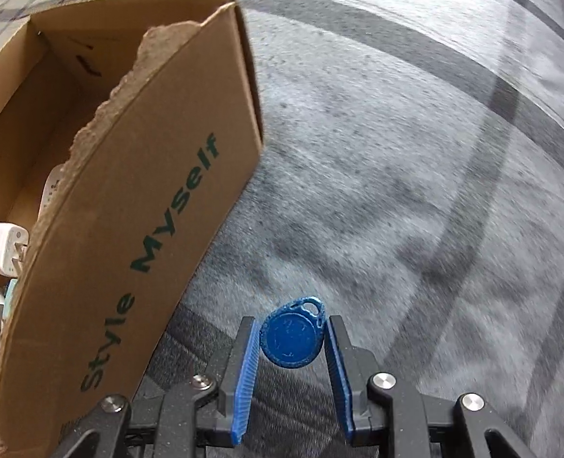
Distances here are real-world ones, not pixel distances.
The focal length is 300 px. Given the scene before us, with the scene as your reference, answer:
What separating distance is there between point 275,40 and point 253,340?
229 millimetres

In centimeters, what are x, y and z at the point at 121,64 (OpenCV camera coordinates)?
(-10.4, -10.9, 15.2)

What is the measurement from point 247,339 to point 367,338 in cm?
8.2

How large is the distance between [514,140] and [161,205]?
0.251 meters

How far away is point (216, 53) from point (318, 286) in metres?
0.127

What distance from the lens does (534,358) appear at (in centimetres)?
13.4

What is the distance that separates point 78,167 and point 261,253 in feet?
0.386

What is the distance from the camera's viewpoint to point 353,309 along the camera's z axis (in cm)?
15.8

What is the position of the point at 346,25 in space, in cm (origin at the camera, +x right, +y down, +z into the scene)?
(5.6, -18.4, 21.8)

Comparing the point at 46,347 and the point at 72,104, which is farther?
the point at 72,104

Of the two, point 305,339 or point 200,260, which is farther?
point 200,260

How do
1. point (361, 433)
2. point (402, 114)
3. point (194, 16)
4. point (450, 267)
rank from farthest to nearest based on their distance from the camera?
1. point (402, 114)
2. point (450, 267)
3. point (194, 16)
4. point (361, 433)

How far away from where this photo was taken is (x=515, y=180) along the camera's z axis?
0.170 metres

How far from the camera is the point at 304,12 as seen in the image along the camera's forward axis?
0.739 feet

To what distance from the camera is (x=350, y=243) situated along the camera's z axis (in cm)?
16.8

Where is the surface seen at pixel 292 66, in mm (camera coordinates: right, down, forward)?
(7, -125, 206)

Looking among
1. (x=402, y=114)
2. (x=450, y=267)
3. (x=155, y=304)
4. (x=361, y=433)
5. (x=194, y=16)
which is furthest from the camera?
(x=402, y=114)

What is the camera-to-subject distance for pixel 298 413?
143mm

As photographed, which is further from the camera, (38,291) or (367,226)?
(367,226)

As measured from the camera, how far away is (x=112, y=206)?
0.083 m

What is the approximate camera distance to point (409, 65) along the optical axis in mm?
202

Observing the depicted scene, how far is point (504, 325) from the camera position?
144mm
